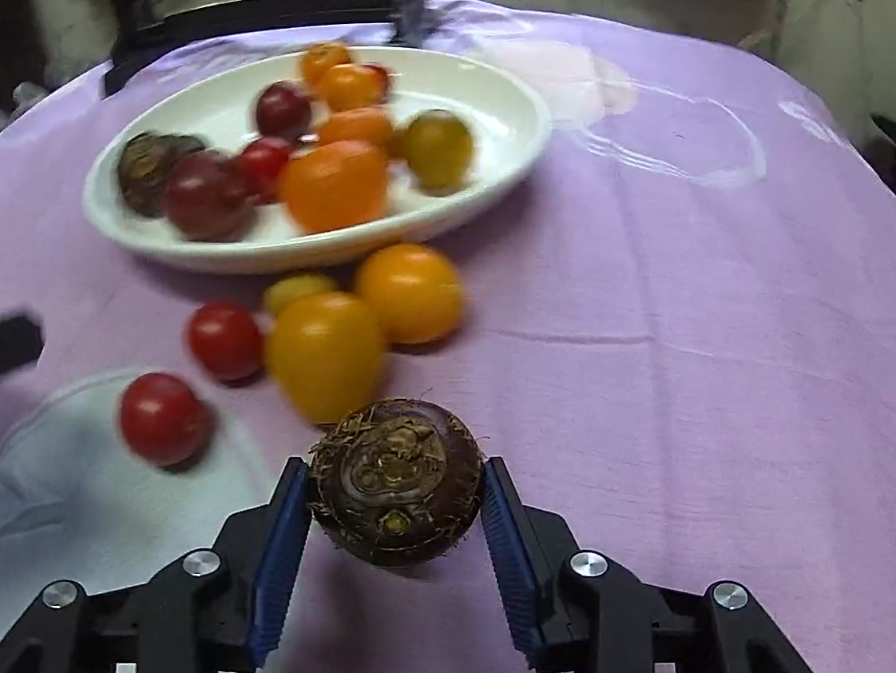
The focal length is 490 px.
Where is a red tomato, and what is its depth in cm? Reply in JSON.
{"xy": [165, 424], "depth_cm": 14.0}
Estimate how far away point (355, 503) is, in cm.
10.3
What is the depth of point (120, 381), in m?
0.178
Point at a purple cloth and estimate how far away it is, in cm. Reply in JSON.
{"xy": [715, 352], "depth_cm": 16.6}
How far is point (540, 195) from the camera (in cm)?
23.6
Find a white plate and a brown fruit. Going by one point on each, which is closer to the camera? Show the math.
White plate: at (503, 109), depth ≈ 26.4 cm
Brown fruit: at (396, 492), depth ≈ 10.3 cm
Comparison: 10.3 < 26.4
Closer: brown fruit
